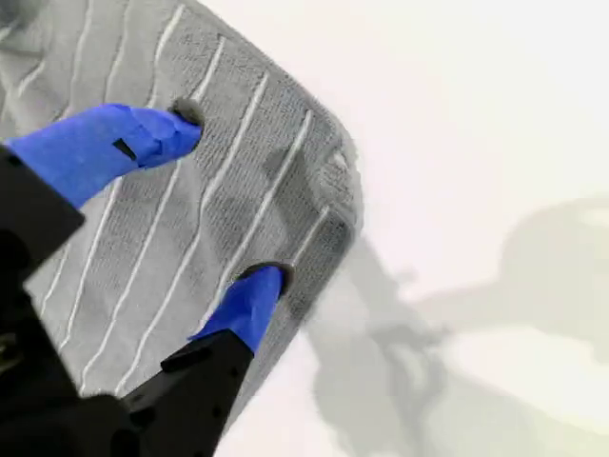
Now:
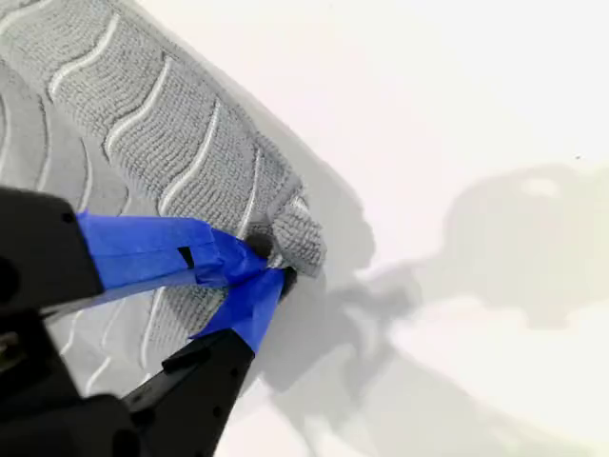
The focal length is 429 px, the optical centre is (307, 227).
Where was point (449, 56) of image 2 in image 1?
out of view
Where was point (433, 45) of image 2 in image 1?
out of view
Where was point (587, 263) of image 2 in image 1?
out of view
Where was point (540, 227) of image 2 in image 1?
out of view
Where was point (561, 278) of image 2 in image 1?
out of view
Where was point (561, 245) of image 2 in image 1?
out of view
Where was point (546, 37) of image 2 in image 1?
out of view
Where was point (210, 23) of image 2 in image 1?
out of view
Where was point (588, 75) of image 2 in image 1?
out of view
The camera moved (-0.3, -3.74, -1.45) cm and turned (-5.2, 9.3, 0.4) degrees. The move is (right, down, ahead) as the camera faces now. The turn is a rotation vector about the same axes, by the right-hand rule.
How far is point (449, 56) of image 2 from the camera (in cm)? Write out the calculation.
Match in image 1: out of view, so can't triangulate
Depth: about 14.6 cm
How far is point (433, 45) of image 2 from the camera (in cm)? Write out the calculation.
Match in image 1: out of view, so can't triangulate
Depth: about 14.7 cm
